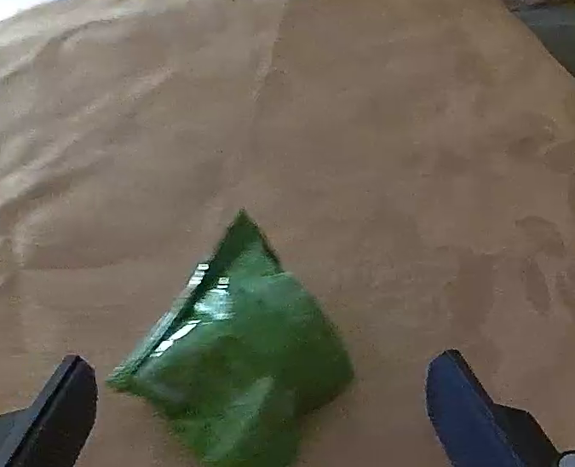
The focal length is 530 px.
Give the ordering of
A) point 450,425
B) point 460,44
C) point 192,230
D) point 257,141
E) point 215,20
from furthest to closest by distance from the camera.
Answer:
point 215,20, point 460,44, point 257,141, point 192,230, point 450,425

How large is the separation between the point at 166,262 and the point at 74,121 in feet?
0.36

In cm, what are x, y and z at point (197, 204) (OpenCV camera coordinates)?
(-3.2, -1.0, 18.3)

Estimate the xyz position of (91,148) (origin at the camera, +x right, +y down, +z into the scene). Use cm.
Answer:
(-8.4, -3.7, 21.4)

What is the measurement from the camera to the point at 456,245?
0.521 ft

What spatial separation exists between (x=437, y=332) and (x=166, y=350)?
2.86 inches

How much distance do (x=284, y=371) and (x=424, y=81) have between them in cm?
15.6

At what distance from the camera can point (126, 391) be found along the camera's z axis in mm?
124

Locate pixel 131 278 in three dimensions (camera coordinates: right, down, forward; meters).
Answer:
(-0.050, 0.014, 0.163)

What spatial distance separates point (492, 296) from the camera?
14.5 centimetres

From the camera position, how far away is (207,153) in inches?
7.93

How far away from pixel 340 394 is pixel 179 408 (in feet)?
0.14

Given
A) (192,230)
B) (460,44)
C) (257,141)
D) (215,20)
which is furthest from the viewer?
(215,20)

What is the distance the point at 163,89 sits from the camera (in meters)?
0.24

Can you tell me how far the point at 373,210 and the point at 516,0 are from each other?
2.149ft

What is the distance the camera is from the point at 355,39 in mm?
253

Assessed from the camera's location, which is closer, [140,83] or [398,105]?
[398,105]

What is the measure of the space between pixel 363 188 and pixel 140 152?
0.09 meters

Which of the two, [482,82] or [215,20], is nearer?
[482,82]

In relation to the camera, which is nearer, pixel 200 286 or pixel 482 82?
pixel 200 286

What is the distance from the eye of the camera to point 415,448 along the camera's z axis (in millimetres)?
118

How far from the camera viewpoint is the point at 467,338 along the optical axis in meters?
0.14

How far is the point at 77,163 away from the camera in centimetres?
20.8
